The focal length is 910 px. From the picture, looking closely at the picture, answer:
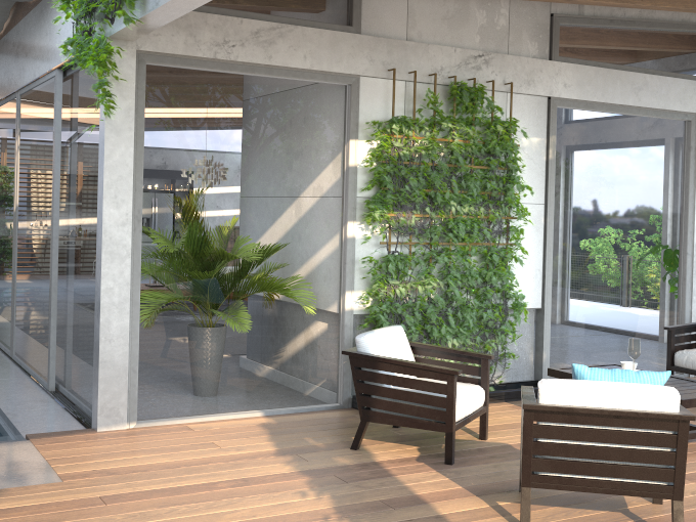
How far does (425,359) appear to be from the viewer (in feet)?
21.6

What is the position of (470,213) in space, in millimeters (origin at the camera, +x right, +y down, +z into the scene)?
(1014, -397, 7543)

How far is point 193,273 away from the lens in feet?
21.7

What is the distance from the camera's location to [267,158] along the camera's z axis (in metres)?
6.85

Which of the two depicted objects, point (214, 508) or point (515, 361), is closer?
point (214, 508)

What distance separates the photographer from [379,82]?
7276 millimetres

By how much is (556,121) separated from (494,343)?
208cm

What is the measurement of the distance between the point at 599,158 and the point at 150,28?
4.61m

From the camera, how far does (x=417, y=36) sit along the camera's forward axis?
24.4 ft

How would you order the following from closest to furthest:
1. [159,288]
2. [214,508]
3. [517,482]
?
[214,508]
[517,482]
[159,288]

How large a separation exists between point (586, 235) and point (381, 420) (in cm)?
352

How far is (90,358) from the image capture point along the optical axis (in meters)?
6.83

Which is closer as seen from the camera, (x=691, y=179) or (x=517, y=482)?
(x=517, y=482)

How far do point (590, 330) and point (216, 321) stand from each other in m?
3.76

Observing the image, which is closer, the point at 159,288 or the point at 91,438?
the point at 91,438

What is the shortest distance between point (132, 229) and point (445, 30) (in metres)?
3.15

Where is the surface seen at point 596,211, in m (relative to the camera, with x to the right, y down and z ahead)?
(2.33, -0.47, 8.57)

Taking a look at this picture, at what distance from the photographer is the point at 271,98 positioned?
6839 millimetres

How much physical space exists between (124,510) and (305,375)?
8.53 ft

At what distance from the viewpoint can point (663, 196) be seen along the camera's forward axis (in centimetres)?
900

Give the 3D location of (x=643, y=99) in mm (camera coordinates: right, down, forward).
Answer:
(2836, -1551, 8717)

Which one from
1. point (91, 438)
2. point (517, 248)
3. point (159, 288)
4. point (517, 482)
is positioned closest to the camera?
point (517, 482)

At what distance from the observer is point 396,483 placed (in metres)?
5.31
